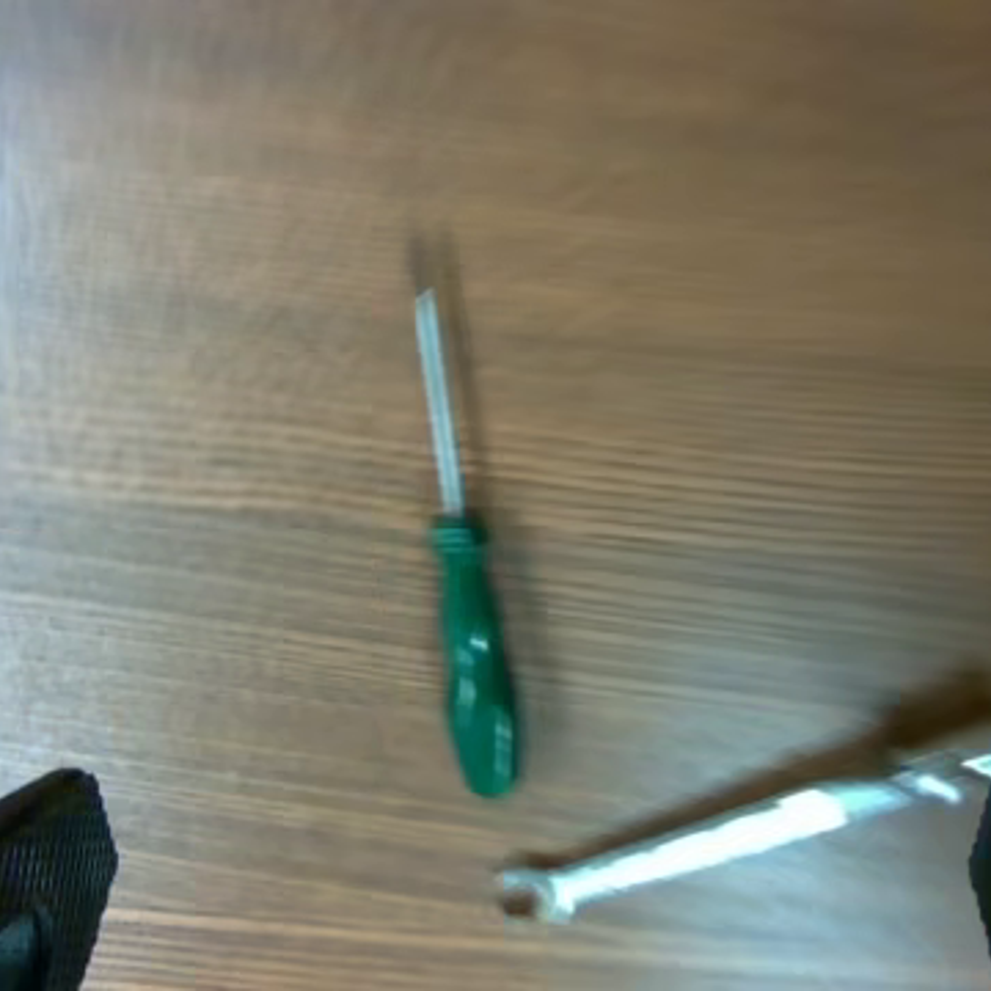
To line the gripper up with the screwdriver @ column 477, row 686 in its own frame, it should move 15 mm left and 59 mm down.
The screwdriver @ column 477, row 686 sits 119 mm from the gripper's fingertips.
